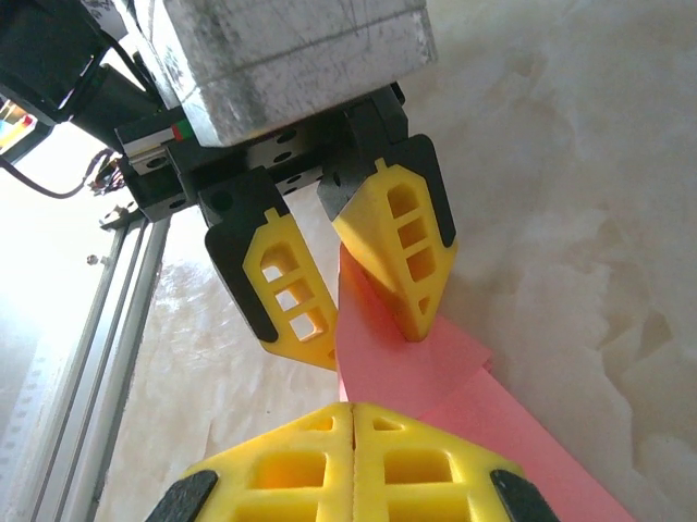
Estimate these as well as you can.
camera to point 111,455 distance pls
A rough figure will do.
0.26 m
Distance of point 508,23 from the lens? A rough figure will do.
0.22 m
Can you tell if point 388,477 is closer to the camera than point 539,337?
Yes
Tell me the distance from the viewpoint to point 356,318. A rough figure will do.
0.15 m
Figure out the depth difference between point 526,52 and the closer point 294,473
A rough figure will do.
0.13 m
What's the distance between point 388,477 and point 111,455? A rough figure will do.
0.26 m
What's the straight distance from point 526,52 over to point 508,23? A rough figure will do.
0.03 m
